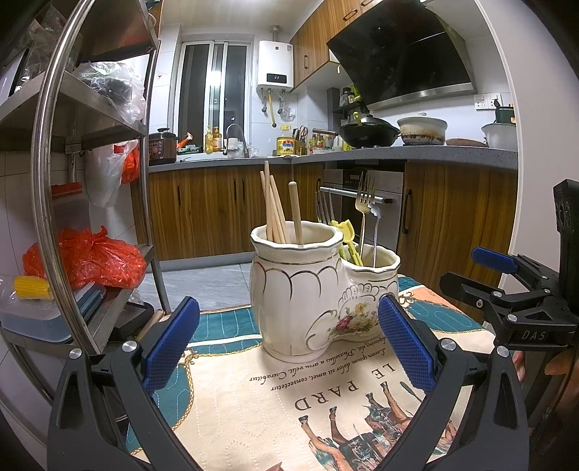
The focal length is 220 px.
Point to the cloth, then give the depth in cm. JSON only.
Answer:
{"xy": [253, 409], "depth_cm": 14.9}

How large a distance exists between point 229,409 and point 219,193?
4.873ft

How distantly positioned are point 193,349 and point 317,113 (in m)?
2.129

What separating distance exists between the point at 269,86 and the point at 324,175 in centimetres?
127.9

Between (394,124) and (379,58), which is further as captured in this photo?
(394,124)

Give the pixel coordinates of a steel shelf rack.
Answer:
(47,188)

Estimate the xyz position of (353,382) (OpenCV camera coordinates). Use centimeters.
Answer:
(6.5, 14.1, 17.8)

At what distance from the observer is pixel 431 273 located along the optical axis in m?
0.582

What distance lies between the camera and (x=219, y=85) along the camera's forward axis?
1.830 meters

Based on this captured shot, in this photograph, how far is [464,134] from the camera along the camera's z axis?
30.62 inches

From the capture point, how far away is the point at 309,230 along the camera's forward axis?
23.6 centimetres

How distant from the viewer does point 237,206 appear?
1565 mm

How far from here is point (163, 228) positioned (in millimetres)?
1424

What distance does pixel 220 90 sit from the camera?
1.851 metres

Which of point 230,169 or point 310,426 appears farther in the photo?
point 230,169

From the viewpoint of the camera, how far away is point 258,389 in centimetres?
17.3

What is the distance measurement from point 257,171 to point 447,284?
5.040ft

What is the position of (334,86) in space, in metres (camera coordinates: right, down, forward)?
(0.431, -1.376, 1.657)

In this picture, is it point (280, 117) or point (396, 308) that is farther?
point (280, 117)

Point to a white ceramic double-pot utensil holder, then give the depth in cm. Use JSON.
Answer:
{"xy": [311, 294], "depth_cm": 17.7}
